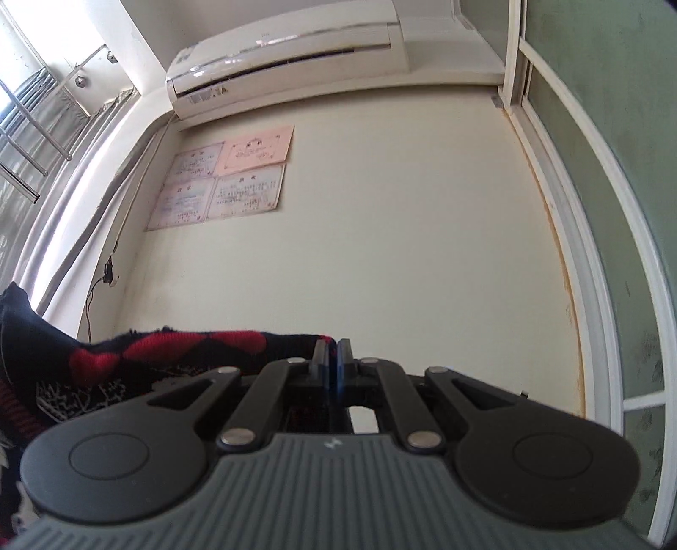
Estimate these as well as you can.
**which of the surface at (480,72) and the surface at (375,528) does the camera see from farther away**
surface at (480,72)

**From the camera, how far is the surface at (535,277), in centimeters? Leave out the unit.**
54.5

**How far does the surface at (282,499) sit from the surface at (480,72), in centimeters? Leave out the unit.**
112.0

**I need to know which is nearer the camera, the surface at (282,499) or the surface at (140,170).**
surface at (282,499)

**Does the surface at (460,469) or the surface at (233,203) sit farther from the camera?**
surface at (233,203)

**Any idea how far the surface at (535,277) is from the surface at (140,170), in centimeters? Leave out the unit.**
110.5

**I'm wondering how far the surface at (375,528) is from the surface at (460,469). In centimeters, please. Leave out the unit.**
2.1

